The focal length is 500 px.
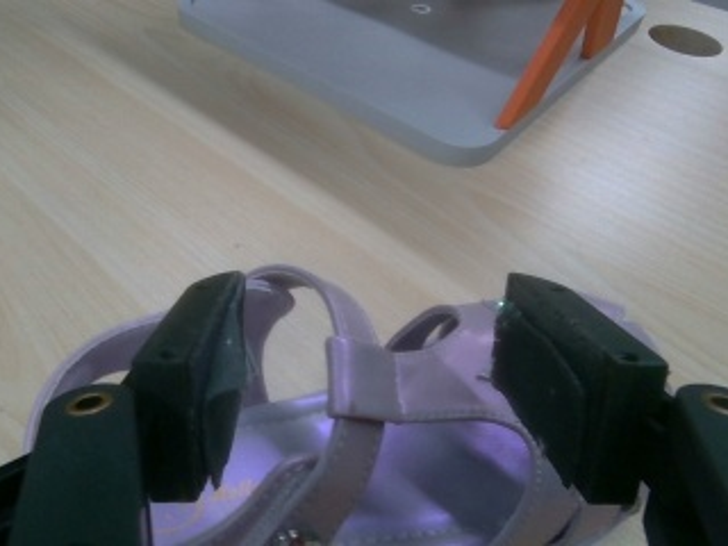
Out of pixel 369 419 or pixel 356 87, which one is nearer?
pixel 369 419

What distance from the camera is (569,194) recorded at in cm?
24.5

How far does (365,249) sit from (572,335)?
13.6 cm

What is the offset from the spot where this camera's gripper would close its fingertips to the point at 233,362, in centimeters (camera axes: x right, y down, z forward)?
(-2.3, 0.9, -2.7)

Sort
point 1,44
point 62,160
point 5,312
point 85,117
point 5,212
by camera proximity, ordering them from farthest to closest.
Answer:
point 1,44 → point 85,117 → point 62,160 → point 5,212 → point 5,312

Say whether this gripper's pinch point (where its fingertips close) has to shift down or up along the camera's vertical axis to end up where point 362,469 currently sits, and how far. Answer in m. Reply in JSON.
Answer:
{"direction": "down", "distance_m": 0.028}

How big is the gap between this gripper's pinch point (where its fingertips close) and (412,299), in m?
0.09

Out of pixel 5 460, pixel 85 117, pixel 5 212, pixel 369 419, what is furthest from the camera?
pixel 85 117

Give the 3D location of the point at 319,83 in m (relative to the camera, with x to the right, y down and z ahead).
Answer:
(-0.025, -0.107, 0.277)

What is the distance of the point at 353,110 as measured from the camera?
10.61 inches

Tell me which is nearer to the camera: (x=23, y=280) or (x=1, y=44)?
(x=23, y=280)

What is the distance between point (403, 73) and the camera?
28.8 cm

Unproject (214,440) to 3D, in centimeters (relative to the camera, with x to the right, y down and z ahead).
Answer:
(-2.3, 2.5, 7.4)

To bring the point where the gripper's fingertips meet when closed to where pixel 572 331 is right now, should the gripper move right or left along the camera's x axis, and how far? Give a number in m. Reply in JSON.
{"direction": "right", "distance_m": 0.032}

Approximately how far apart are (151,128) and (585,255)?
0.717 feet

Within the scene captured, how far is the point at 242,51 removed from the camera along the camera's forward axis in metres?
0.30

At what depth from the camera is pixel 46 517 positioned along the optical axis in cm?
4.4

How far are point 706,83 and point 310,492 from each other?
0.37 metres

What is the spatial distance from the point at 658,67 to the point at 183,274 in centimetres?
33.2

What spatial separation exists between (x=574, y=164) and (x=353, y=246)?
5.13 inches

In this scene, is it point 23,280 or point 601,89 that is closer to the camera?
point 23,280

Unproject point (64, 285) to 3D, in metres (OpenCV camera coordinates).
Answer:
(-0.116, 0.005, 0.183)

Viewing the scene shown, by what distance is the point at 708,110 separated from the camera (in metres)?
0.31

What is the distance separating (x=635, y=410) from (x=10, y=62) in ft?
1.16

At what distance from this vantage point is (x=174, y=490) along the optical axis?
67 mm

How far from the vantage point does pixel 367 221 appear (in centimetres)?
22.0

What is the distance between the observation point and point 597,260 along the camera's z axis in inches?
8.62
